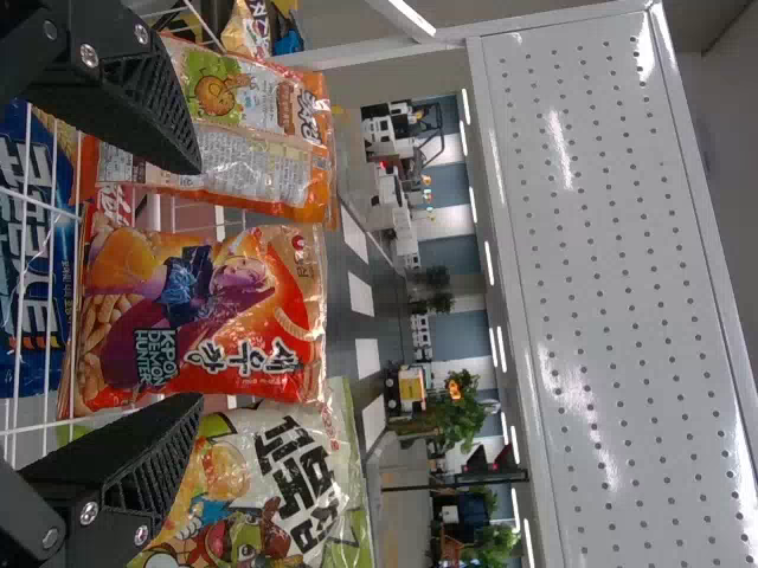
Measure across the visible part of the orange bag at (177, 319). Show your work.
Actual size ≈ 19.4 cm
Opposite edges: (80, 312), (324, 331)
Apparent size = √((324 - 80)² + (331 - 312)²) = 245 px
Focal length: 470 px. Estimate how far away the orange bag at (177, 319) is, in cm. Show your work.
Distance = focal length · actual size / apparent size = 470 · 19.4 / 245 = 37.2 cm
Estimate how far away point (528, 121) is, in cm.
44.4
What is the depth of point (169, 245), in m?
0.381
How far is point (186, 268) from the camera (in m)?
0.375
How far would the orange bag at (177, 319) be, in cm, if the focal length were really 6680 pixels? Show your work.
Distance = focal length · actual size / apparent size = 6680 · 19.4 / 245 = 528.9 cm
